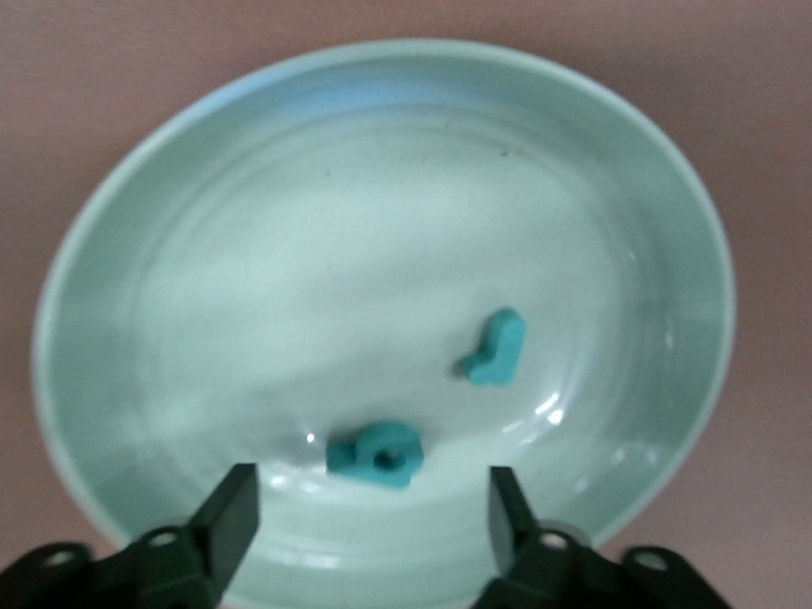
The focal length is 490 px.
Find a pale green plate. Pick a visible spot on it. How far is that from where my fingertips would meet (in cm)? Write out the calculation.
Where the fingertips would meet: at (376, 485), depth ~ 16.4 cm
Pale green plate: at (140, 204), depth ~ 11.3 cm
Ahead = object depth - fingertip depth = 11.3 - 16.4 = -5.1 cm
Right of the fingertips ~ -5.2 cm
Down from the fingertips ~ -8.3 cm
Total distance = sqrt(ahead**2 + right**2 + down**2) = sqrt((-5.1)**2 + (-5.2)**2 + (-8.3)**2) = 11.0 cm
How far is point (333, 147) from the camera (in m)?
0.126
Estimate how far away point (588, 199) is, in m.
0.143
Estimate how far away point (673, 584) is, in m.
0.095
